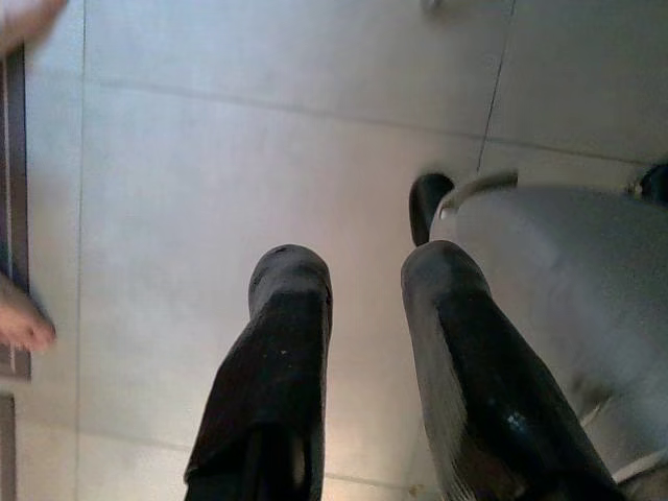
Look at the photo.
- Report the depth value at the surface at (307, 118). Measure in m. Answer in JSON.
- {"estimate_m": 0.580}
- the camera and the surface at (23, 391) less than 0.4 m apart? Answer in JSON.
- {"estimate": false}
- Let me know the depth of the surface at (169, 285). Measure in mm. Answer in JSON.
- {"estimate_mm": 650}
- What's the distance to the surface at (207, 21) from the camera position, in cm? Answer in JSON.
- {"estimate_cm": 56.3}
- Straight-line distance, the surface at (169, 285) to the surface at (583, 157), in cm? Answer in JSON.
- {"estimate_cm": 62.3}
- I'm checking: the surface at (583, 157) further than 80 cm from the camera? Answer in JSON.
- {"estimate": false}
